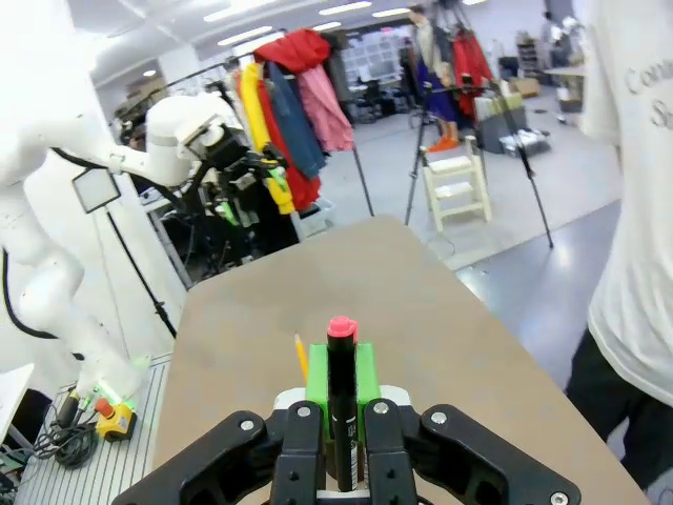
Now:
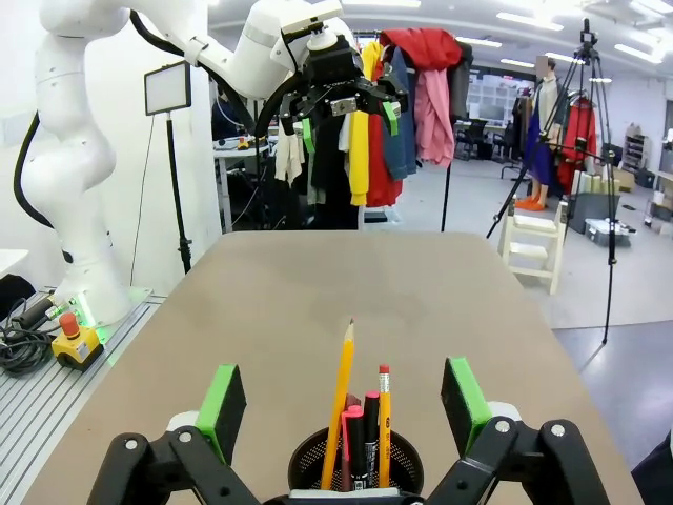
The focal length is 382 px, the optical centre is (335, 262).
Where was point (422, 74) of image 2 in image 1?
[300, 76]
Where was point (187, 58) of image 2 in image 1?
[112, 170]
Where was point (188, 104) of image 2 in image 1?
[119, 194]
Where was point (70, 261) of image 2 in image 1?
[82, 358]
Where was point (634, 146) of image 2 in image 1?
[527, 51]
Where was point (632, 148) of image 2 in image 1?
[526, 54]
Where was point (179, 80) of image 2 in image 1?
[104, 178]
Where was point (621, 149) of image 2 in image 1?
[516, 58]
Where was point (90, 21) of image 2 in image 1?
[22, 167]
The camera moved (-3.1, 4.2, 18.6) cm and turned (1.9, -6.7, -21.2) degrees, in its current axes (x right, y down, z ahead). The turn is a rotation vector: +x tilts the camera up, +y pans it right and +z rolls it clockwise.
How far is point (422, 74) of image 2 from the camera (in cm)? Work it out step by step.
In image 1: (300, 76)
Lens distortion: too large to triangulate
Estimated depth ≈ 165.1 cm
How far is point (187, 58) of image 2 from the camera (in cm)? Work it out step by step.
In image 1: (112, 170)
Lens distortion: too large to triangulate
Estimated depth ≈ 55.2 cm
